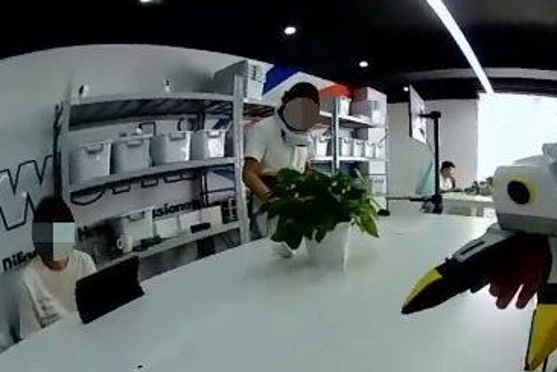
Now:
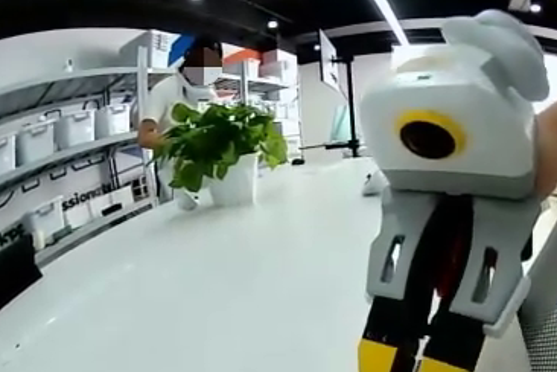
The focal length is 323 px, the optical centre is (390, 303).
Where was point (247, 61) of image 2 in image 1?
[338, 99]
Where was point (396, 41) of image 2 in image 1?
[481, 89]
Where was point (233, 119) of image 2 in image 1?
[332, 189]
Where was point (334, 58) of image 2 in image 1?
[422, 113]
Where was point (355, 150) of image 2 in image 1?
[437, 205]
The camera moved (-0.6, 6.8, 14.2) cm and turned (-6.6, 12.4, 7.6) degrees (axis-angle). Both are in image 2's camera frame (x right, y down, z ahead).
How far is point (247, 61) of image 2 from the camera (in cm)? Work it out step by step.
Same point in image 1: (338, 99)
Lens distortion: too large to triangulate
Depth ~ 266.3 cm
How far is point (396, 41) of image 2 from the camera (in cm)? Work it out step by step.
Same point in image 1: (481, 89)
Lens distortion: too large to triangulate
Depth ~ 422.2 cm
